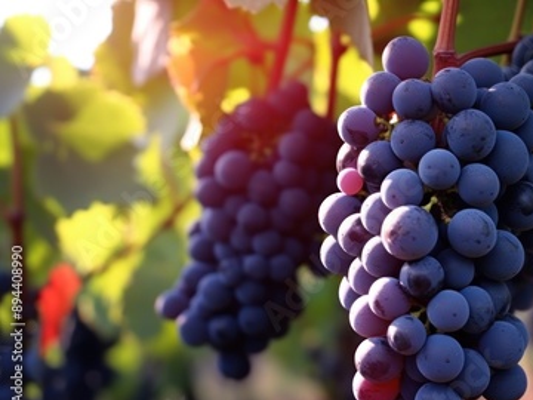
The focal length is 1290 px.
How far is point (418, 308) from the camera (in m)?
0.518
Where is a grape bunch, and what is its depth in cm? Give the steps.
Location: (252, 225)
Edge pixels: (222, 374), (293, 83)
Size in the image = √((293 - 222)² + (374 - 83)²) = 300 px
Actual size ≈ 15.3 cm
Depth = focal length · actual size / size in the image = 1290 · 15.3 / 300 = 65.8 cm
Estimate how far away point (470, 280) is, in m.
0.515
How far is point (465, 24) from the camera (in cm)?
67.1
